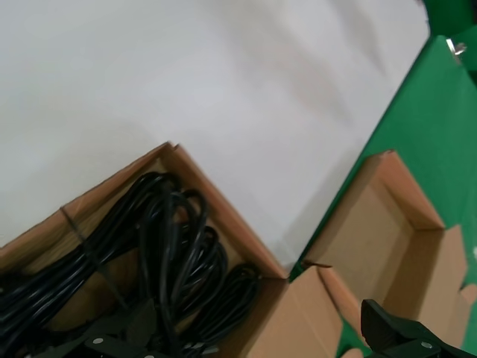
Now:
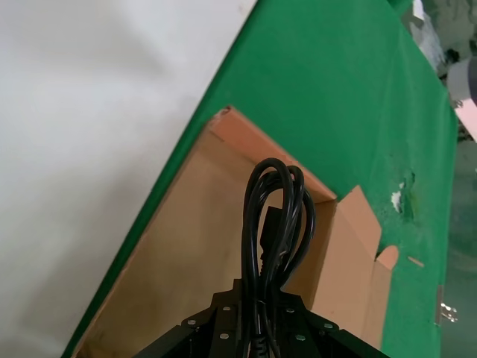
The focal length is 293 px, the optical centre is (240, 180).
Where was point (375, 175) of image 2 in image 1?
[463, 227]
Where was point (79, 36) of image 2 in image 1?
[318, 93]
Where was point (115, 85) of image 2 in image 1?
[330, 124]
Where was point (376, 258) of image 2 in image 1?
[460, 291]
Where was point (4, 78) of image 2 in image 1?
[290, 110]
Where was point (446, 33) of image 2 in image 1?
out of view
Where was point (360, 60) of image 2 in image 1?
[459, 139]
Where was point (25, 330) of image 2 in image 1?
[283, 243]
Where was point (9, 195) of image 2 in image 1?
[285, 169]
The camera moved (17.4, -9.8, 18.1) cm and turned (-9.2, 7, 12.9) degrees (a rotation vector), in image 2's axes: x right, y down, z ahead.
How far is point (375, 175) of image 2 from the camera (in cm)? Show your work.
Same point in image 1: (463, 227)
Lens distortion: small
Corrected for the turn = (463, 227) rotated by (9.2, -7, -12.9) degrees = (411, 135)
Disparity in y = 135 − 175 = -40 px
Pixels from centre = 135 − 180 = -45 px
Depth = (focal length × move down − pixels from centre × move ahead) ÷ disparity = (293 × (-9.8) − (-45) × 18.1) ÷ (-40) = (-2871.4 − (-814.5)) ÷ (-40) = -2056.9 ÷ (-40) = 51.4 cm
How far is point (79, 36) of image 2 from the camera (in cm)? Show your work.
Same point in image 1: (318, 93)
Lens distortion: small
Corrected for the turn = (318, 93) rotated by (9.2, -7, -12.9) degrees = (257, 29)
Disparity in x = 257 − 79 = 178 px
Pixels from centre = 257 − 240 = 17 px
Depth = (focal length × move right − pixels from centre × move ahead) ÷ disparity = (293 × 17.4 − 17 × 18.1) ÷ 178 = (5098.2 − 307.7) ÷ 178 = 4790.5 ÷ 178 = 26.9 cm
